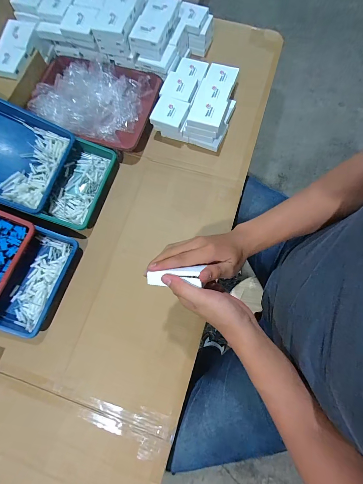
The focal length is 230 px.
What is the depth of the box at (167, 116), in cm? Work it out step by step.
Edge pixels: (171, 97), (160, 130)
Real size: about 9.6 cm
Size in pixels = sqrt((171 - 160)^2 + (130 - 97)^2) = 35 px
Distance = focal length * real size / size in pixels = 230 * 9.6 / 35 = 63.1 cm
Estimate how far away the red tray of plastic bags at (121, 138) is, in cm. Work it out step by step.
Edge pixels: (40, 81), (152, 109)
Real size: about 33.4 cm
Size in pixels = sqrt((152 - 40)^2 + (109 - 81)^2) = 115 px
Distance = focal length * real size / size in pixels = 230 * 33.4 / 115 = 66.8 cm
